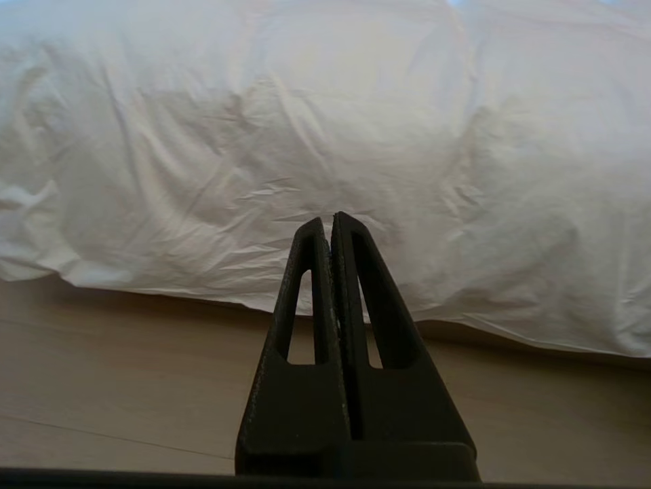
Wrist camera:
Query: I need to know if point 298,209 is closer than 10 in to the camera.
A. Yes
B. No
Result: B.
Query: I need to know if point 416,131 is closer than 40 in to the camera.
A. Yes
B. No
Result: A.
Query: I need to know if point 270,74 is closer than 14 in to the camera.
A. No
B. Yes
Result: A.
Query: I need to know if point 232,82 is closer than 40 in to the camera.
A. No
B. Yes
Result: B.
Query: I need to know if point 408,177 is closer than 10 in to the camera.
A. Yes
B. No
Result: B.
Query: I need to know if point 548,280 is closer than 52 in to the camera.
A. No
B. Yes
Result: B.
